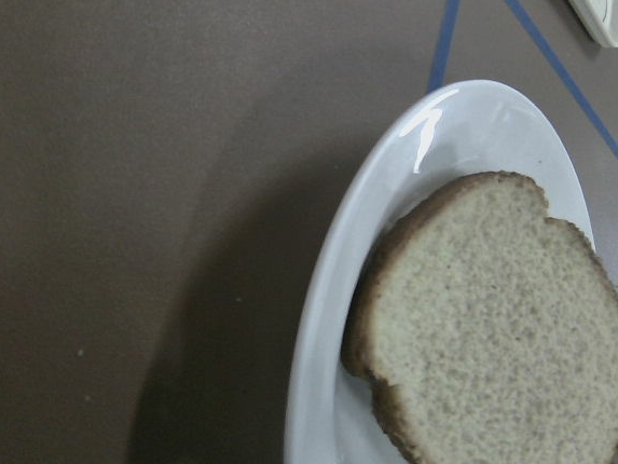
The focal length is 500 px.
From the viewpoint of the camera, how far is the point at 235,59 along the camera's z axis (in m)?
0.156

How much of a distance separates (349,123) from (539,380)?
11.8 centimetres

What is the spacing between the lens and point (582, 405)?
0.631ft

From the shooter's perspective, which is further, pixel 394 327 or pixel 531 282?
pixel 531 282

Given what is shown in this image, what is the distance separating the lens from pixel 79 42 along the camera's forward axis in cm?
12.4

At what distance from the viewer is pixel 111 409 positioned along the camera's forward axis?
5.18 inches

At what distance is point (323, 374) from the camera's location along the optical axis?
0.136 m

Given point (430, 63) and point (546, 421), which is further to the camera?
point (430, 63)

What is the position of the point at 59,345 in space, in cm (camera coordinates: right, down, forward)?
(-6.0, 2.8, 12.3)

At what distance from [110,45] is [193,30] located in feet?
0.086

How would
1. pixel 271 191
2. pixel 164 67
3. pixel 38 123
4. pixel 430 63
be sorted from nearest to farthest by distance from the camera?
pixel 38 123 → pixel 164 67 → pixel 271 191 → pixel 430 63

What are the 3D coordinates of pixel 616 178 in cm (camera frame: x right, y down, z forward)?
(25.3, -4.4, 40.7)

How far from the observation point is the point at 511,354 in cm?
17.5

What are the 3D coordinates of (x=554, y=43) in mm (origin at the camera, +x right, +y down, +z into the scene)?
(160, -122, 320)

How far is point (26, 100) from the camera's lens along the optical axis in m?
0.117

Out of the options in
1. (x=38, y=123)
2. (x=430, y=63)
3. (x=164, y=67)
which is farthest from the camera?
(x=430, y=63)

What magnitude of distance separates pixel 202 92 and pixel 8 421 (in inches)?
3.86

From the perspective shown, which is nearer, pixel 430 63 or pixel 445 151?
pixel 445 151

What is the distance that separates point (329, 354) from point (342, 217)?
3.8cm

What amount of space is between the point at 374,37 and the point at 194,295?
12.6 centimetres

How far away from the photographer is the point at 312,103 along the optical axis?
178mm

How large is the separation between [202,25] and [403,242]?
8.9 cm

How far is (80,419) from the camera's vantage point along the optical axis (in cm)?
12.6
